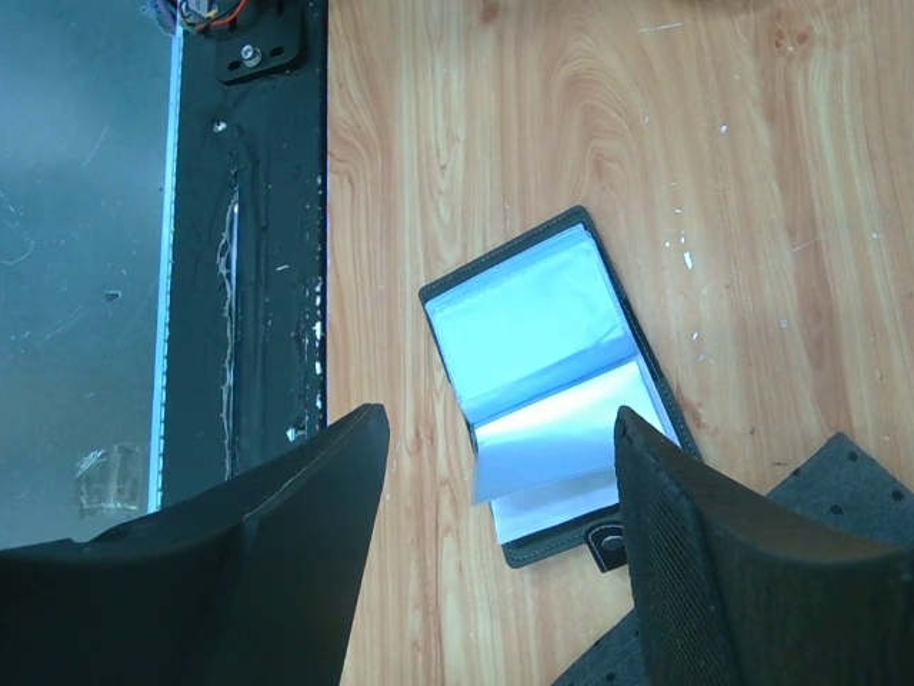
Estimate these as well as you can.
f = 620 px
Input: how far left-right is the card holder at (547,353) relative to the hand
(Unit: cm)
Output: right by 2.0 cm
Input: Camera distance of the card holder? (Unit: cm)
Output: 30.8 cm
